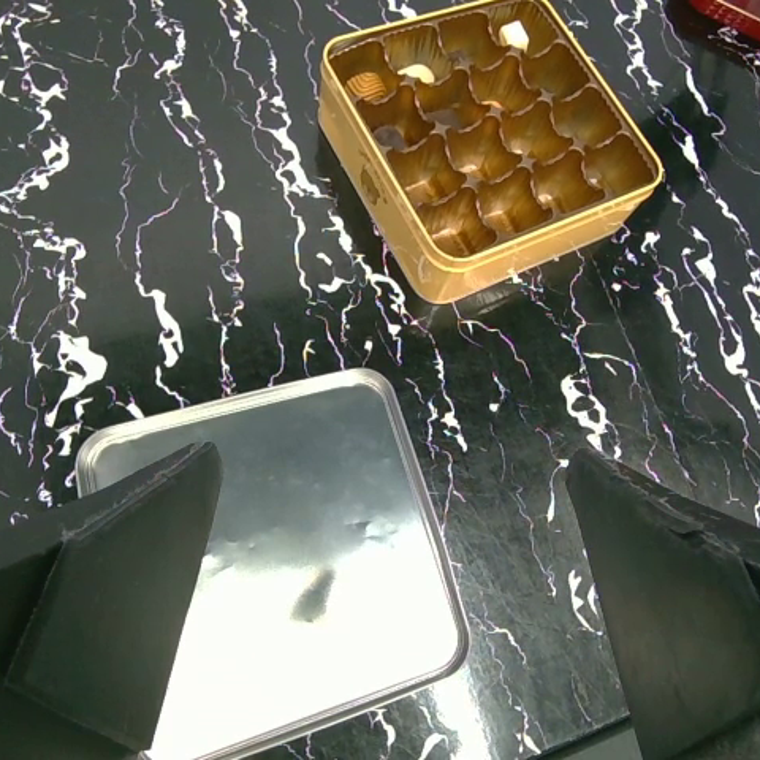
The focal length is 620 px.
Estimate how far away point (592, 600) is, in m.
0.37
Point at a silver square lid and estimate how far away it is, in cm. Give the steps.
Position in the image: (325, 616)
Edge pixels: (230, 397), (316, 726)
Span in pixels = √((316 - 230)² + (726 - 397)²) = 340 px
Physical span ≈ 18.9 cm
Depth = focal length × physical span / span in pixels = 620 × 18.9 / 340 = 34.5 cm
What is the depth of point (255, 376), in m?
0.38
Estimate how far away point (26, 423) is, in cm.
34.8
